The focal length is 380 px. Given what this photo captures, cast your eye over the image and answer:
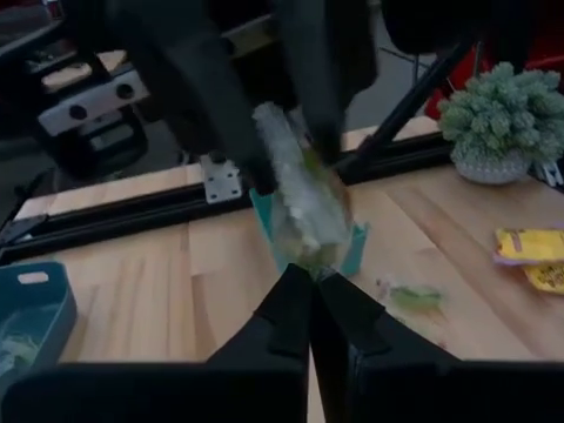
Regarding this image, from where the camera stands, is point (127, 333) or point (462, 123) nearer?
point (127, 333)

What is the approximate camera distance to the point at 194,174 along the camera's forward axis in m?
0.63

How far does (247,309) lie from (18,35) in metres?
2.79

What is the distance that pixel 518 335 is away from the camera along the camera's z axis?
329 mm

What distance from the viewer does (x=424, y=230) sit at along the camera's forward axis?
1.503 ft

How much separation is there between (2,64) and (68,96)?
0.076 ft

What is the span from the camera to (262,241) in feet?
1.56

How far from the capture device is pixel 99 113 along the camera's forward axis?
14.3cm

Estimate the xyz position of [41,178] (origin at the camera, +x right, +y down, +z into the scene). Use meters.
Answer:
(-1.691, -0.236, 2.598)

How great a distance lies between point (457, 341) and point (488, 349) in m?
0.02

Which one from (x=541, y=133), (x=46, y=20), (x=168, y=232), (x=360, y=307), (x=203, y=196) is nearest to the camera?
(x=360, y=307)

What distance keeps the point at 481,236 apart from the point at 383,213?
0.11 metres

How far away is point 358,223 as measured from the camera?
482 mm

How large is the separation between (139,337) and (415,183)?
410mm

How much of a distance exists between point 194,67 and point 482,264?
1.288 feet

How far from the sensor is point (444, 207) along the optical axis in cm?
49.2

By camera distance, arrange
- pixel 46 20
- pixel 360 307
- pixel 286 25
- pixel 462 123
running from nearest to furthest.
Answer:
1. pixel 360 307
2. pixel 286 25
3. pixel 462 123
4. pixel 46 20

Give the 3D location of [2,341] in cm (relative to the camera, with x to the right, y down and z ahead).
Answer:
(-28.4, 13.2, 37.2)

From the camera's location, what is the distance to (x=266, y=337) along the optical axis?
0.06 metres

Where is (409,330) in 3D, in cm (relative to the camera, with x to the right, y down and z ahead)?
(2.2, 2.1, 6.8)

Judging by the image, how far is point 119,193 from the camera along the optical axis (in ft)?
1.99

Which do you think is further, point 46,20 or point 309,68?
point 46,20

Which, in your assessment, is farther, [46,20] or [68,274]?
[46,20]
